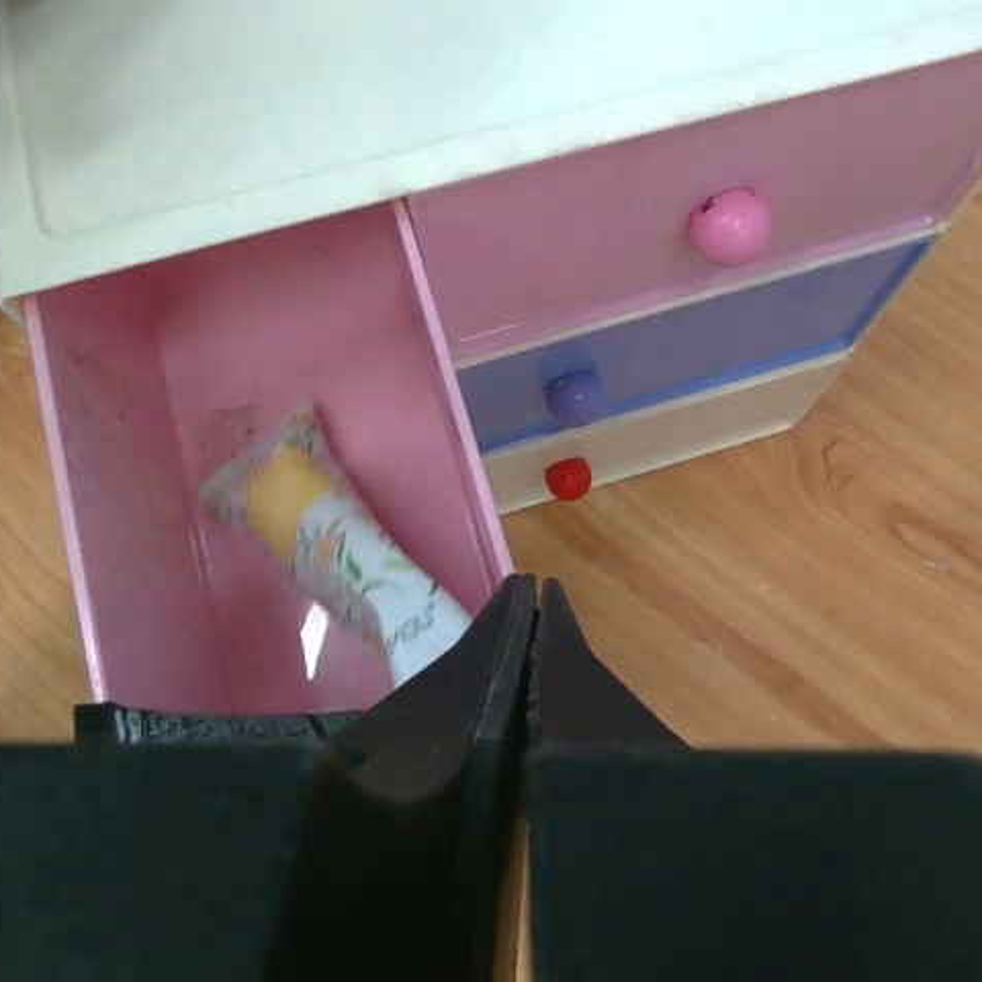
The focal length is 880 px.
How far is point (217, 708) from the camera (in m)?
0.19
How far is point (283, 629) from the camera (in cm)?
20.8
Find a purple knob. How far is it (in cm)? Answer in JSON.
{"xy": [571, 393], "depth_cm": 28.0}
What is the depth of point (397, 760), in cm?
7.4
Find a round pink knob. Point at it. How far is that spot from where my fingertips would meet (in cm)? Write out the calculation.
Where the fingertips would meet: at (531, 602), depth ≈ 14.9 cm
Round pink knob: at (729, 224), depth ≈ 20.6 cm
Ahead = object depth − fingertip depth = 20.6 − 14.9 = 5.7 cm
Right of the fingertips ≈ 4.4 cm
Down from the fingertips ≈ -8.1 cm
Straight-line distance = √(ahead² + right² + down²) = √(5.7² + 4.4² + (-8.1)²) = 10.8 cm
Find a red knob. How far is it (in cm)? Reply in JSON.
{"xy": [565, 475], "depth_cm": 35.8}
